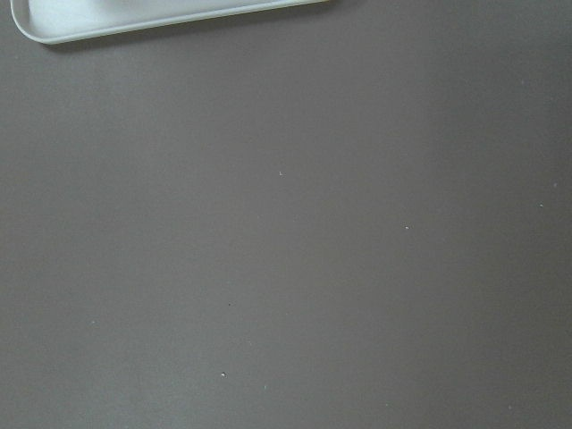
(1) Point (480, 44): less than 150 mm from camera?
a: No
b: Yes
Solution: a
(2) How far does point (101, 399) lie from the point of view of this shot?
a: 681 mm
b: 371 mm
Solution: b
(3) Checking: how far is point (365, 199) from my camera right now?
a: 347 mm
b: 165 mm
c: 504 mm
d: 239 mm
Solution: a
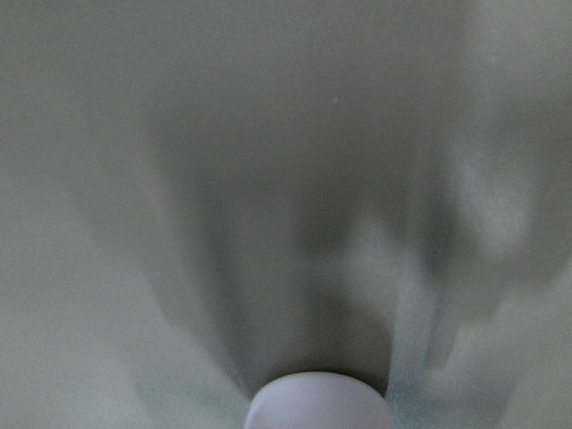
(4) Point (527, 245): less than 190 mm from camera?
a: No
b: Yes
Solution: b
(5) How far does point (307, 42) lie from the point of view of this shot?
a: 36 mm
b: 88 mm
c: 23 mm
d: 57 mm
Solution: b
(6) Checking: how far is point (26, 402) from my camera right now?
a: 191 mm
b: 413 mm
Solution: a
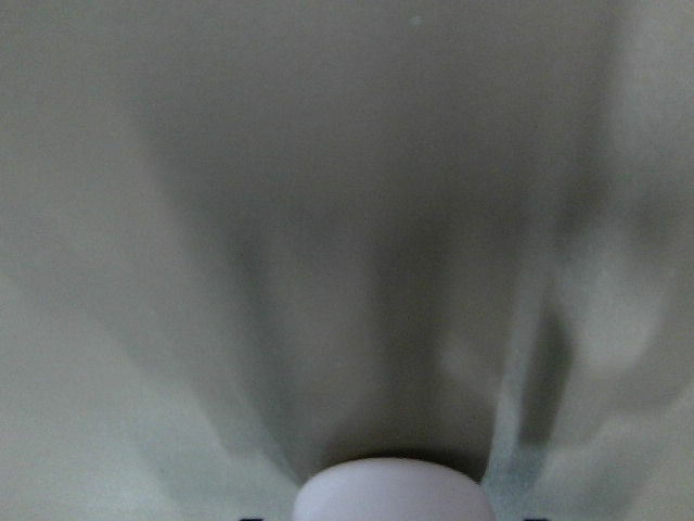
(7) Point (344, 286): less than 200 mm from camera?
a: No
b: Yes
Solution: b
(8) How far does point (168, 269) lie from the point of view of this shot?
a: 46 mm
b: 217 mm
c: 100 mm
Solution: c
(9) Checking: how far is point (294, 304) from my camera right now?
a: 359 mm
b: 193 mm
c: 104 mm
Solution: c
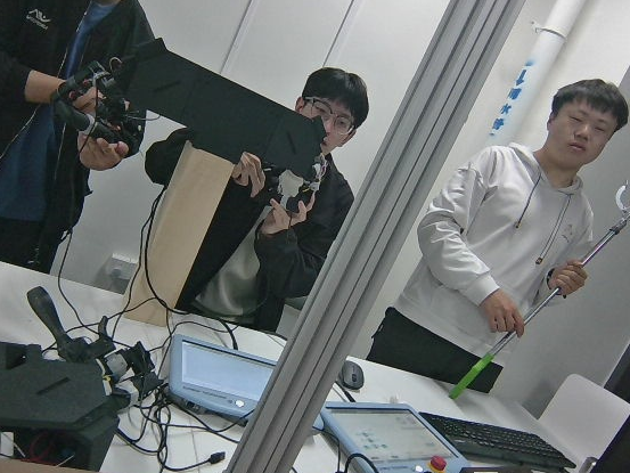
(10) Point (452, 269): less than 4000 mm from camera?
a: Yes
b: No
Solution: a
(11) How far does point (172, 264) lie from the point of view of this shot?
a: 1125 mm
b: 661 mm
Solution: a
(12) Checking: how far is point (439, 241) from my camera right now?
a: 7705 mm
b: 3540 mm
c: 1627 mm
d: 16766 mm
Solution: c
